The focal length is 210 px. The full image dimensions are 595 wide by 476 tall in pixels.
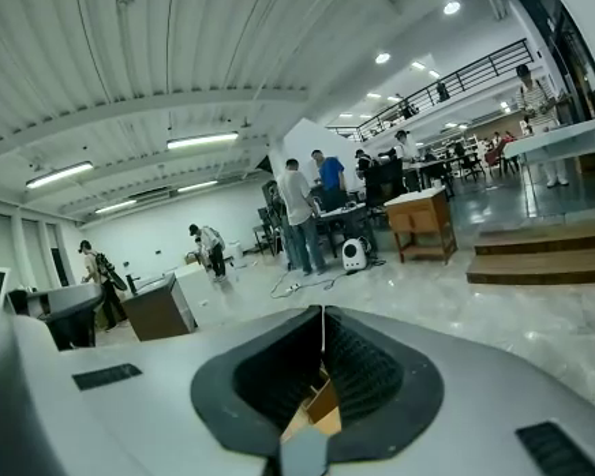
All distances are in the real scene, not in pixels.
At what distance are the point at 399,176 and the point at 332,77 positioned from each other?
72.73 inches

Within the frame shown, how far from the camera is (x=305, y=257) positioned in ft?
10.195

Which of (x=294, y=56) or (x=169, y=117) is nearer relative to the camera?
(x=294, y=56)

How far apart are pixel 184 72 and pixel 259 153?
3085 millimetres

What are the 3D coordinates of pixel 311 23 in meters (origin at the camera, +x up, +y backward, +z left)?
(2.201, -1.430, -0.076)

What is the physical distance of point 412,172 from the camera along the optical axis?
3163mm

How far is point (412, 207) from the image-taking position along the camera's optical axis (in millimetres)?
1871

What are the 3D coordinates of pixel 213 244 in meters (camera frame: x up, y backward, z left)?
(-0.176, -4.397, 1.825)

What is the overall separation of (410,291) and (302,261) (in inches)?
68.42

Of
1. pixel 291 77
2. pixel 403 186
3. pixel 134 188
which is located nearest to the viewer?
pixel 291 77

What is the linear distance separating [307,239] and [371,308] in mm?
1480

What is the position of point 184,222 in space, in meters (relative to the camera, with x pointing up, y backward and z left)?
(0.316, -4.994, 2.886)

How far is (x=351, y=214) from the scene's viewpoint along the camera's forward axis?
280.9 centimetres

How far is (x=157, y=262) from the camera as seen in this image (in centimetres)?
488.3

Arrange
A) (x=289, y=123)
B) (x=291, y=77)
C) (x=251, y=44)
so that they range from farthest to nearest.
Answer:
(x=289, y=123)
(x=291, y=77)
(x=251, y=44)

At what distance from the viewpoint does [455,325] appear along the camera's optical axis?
3.564ft

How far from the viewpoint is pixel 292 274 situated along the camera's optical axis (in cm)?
336.9

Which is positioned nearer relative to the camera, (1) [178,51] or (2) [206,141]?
(1) [178,51]

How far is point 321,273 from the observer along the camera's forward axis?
2.971 metres

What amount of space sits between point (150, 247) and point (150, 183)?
1603mm

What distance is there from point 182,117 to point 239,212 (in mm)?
3010

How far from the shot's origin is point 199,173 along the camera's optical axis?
4.853m

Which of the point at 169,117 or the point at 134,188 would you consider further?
the point at 134,188
